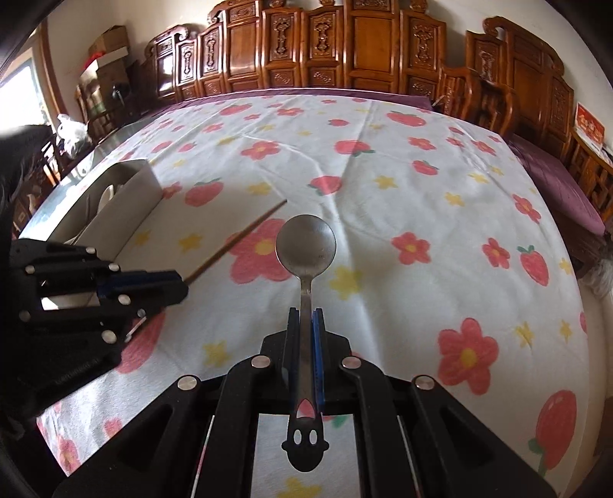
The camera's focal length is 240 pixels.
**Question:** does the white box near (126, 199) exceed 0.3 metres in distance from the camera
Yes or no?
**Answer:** No.

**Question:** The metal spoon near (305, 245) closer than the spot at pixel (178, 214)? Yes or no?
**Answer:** Yes.

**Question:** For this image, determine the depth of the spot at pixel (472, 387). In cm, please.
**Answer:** It's 11.0 centimetres away.

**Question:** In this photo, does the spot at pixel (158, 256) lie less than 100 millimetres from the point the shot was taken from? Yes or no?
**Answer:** No.

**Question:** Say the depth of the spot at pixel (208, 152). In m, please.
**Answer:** About 0.320 metres from the camera.

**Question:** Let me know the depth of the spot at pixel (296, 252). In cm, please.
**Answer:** 15.3 centimetres, roughly.

